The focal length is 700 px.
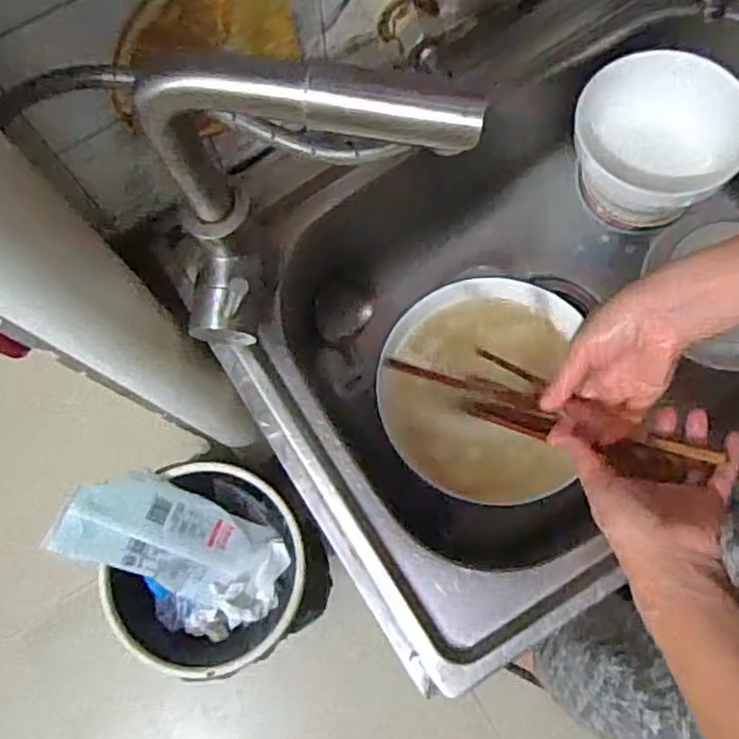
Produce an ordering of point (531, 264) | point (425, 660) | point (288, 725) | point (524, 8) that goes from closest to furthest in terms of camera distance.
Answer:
point (425, 660) → point (524, 8) → point (531, 264) → point (288, 725)

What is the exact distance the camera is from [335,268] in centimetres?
66.0

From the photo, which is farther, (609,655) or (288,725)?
(288,725)

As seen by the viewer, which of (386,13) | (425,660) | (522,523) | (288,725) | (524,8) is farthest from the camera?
(288,725)

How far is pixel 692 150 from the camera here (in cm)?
58.2

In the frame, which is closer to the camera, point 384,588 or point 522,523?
point 384,588

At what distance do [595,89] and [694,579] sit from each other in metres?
0.397

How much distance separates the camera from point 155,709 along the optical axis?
1.116m

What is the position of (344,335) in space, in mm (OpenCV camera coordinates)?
(-23, -32, 663)

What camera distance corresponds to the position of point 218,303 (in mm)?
444

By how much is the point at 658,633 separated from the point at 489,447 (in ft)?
0.809

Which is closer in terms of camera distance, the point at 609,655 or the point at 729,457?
the point at 729,457

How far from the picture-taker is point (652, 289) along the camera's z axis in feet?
1.441

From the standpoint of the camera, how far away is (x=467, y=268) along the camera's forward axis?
69.3 cm

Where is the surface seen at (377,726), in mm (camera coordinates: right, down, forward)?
(14, 601, 1177)

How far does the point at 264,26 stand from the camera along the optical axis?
41.9cm

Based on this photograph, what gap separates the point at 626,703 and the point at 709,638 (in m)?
0.354

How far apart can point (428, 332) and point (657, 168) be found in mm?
236

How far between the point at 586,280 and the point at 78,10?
508 millimetres

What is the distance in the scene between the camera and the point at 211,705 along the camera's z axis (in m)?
1.140

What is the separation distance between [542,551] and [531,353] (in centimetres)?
17.3

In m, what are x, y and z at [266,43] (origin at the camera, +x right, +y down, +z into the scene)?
(-0.064, -0.201, 0.431)

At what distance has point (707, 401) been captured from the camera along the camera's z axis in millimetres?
616
